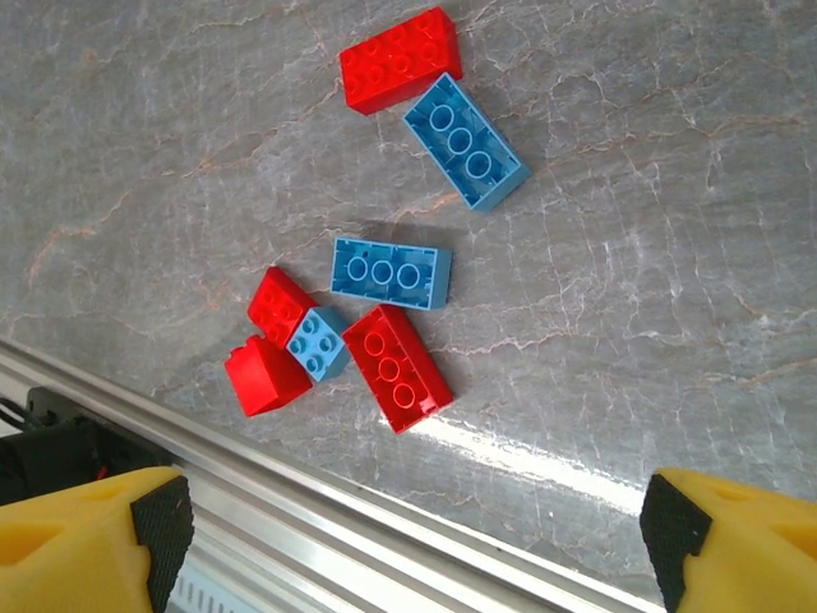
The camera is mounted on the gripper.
From the camera's perspective, should a hand pushing the red oblong studded plastic brick seen at column 278, row 305 sideways toward the gripper start on its left or right side?
[1] left [2] right
[1] left
Relative to the red oblong studded plastic brick seen at column 278, row 305, is steering to the left a move away from or toward it?
[1] away from [2] toward
[2] toward
